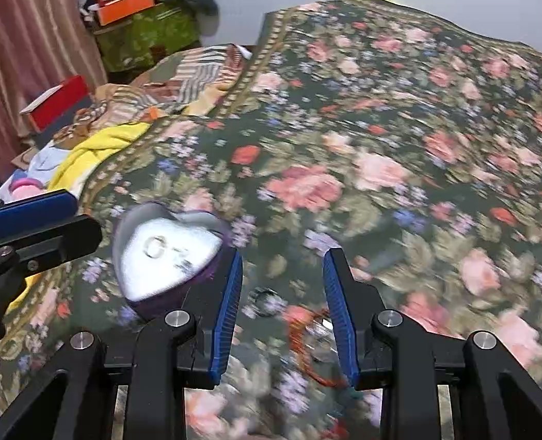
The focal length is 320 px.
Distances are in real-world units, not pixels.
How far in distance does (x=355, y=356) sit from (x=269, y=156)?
9.91 inches

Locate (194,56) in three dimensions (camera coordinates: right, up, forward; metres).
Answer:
(-0.281, 0.577, 1.016)

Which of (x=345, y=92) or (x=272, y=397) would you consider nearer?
(x=272, y=397)

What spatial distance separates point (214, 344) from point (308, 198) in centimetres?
20.1

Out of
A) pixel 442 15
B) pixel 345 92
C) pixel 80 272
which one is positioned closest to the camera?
pixel 80 272

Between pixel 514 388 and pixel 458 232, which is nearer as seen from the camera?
pixel 514 388

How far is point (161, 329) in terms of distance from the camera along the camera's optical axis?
0.077 metres

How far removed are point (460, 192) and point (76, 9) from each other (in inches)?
75.89

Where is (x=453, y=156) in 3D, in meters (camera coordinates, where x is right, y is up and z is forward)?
(0.227, 0.073, 0.345)

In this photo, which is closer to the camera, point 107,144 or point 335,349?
point 335,349

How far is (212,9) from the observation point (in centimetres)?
140.8

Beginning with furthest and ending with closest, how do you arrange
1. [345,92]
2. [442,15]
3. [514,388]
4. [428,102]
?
[442,15]
[345,92]
[428,102]
[514,388]

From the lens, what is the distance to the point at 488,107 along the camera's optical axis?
473 millimetres

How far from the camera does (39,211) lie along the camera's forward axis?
0.455 feet

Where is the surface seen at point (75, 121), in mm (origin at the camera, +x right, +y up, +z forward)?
(-601, 280, 810)

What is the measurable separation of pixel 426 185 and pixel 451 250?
77 millimetres

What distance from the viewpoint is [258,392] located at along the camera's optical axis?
0.192m

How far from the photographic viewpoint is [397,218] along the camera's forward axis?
0.239 metres

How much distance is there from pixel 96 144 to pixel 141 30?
1108mm

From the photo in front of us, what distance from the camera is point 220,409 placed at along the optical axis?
7.31 inches

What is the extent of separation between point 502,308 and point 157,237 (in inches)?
10.81

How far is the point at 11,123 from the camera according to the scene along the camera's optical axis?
119.5 centimetres

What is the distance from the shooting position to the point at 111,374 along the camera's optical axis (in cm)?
6.7
